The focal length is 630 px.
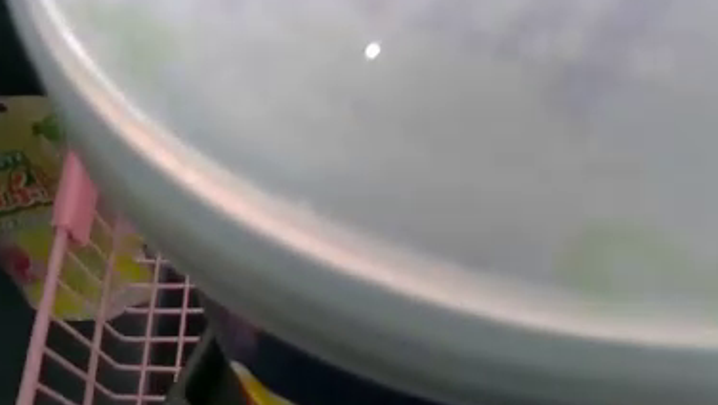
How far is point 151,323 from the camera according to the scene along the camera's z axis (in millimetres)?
546

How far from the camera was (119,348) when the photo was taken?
1.802 ft

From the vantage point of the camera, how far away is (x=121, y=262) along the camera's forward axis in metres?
0.514

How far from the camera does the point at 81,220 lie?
1.242 ft

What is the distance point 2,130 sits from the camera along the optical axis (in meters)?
0.458
